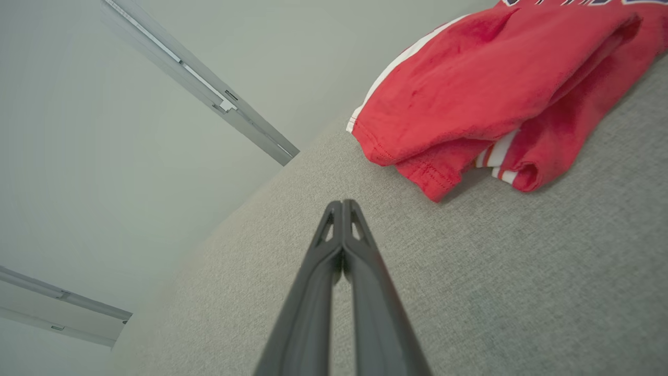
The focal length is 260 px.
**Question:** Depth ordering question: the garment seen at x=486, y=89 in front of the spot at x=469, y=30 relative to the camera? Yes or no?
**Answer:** Yes.

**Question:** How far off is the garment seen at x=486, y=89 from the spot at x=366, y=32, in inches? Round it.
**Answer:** 22 in.

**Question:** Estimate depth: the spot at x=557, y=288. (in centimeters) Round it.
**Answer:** 12 cm.

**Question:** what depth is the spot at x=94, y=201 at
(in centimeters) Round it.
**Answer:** 74 cm.

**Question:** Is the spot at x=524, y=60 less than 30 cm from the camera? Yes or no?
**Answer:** Yes.

